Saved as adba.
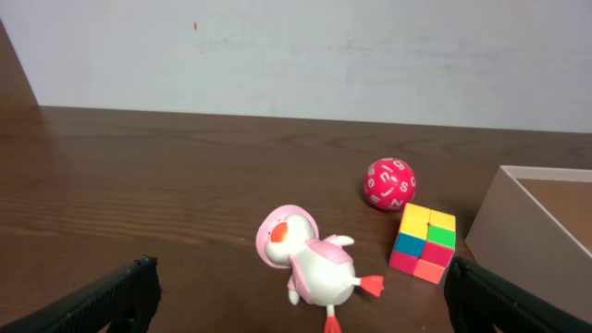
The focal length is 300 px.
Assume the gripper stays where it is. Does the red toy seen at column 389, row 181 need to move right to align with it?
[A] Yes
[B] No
B

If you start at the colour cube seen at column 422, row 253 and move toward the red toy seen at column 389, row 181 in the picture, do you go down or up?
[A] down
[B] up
B

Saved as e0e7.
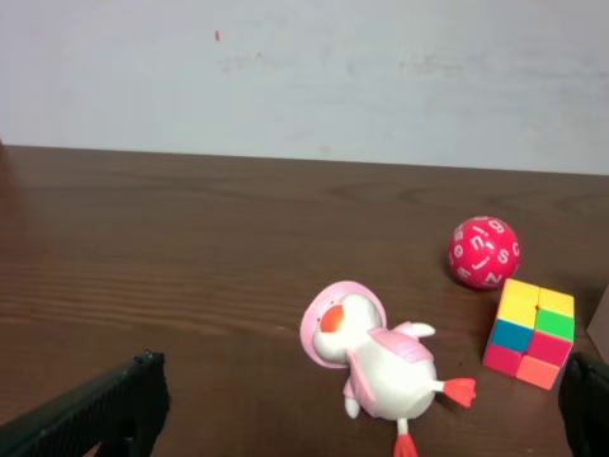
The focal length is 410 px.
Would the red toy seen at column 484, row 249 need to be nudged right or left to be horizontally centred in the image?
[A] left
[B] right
A

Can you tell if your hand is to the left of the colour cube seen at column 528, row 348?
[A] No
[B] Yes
B

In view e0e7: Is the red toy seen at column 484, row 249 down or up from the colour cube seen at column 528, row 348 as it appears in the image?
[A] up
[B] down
A

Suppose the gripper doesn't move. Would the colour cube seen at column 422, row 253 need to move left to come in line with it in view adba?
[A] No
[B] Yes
B

